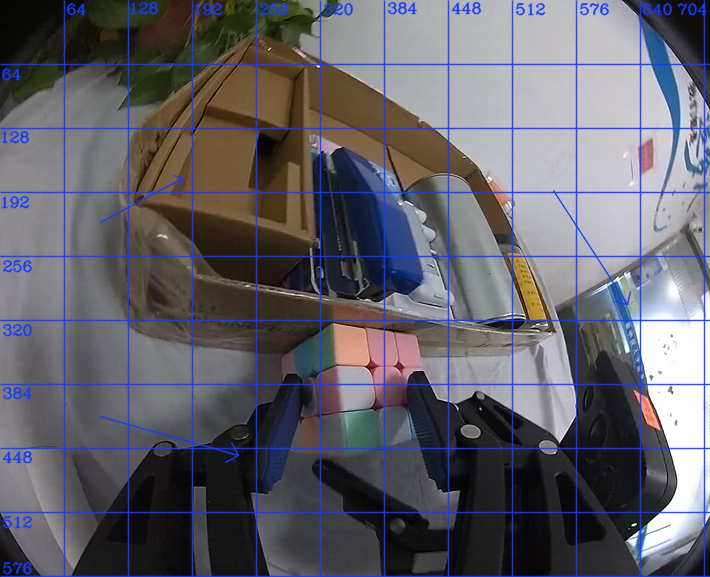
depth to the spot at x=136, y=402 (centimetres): 8.9
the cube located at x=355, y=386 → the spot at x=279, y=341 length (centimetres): 4.5
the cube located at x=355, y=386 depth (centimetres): 11.1
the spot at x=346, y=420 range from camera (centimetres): 10.2
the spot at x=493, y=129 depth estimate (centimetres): 58.6
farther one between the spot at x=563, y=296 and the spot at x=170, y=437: spot at x=563, y=296
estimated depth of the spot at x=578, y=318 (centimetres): 199.3
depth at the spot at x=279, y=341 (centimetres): 13.0
